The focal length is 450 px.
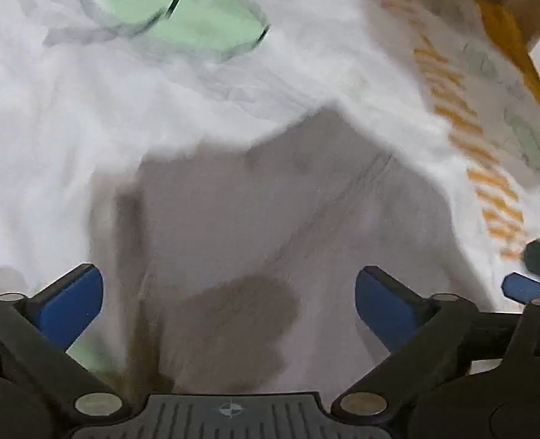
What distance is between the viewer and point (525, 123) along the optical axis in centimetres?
72.1

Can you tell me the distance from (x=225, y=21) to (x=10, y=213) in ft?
1.06

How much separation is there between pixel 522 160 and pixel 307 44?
40.0 centimetres

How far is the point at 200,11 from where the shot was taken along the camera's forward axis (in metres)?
0.42

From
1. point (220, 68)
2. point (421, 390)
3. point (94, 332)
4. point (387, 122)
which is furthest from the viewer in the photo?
point (387, 122)

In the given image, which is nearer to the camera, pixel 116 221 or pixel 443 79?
pixel 116 221

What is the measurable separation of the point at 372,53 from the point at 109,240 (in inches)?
18.77

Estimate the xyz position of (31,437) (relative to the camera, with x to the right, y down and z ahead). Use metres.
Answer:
(-0.032, 0.032, 0.051)

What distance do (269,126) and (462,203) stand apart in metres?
0.23

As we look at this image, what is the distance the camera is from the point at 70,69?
0.891 ft

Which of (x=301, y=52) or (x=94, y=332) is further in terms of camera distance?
(x=301, y=52)

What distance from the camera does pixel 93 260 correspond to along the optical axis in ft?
0.66

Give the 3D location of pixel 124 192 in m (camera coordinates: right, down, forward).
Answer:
(-0.080, -0.014, 0.237)

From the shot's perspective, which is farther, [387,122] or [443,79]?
[443,79]

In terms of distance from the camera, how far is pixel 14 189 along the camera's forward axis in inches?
7.86

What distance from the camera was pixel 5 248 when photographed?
0.587 ft

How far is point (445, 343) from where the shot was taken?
82 mm

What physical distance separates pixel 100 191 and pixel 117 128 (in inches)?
2.13

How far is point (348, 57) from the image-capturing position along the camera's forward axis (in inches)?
20.54

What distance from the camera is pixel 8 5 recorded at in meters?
0.27

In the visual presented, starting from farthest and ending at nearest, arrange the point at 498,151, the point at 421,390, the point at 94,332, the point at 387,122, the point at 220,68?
1. the point at 498,151
2. the point at 387,122
3. the point at 220,68
4. the point at 94,332
5. the point at 421,390

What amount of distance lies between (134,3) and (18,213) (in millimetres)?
262

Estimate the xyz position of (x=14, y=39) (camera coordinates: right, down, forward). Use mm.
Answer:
(-177, -122, 255)
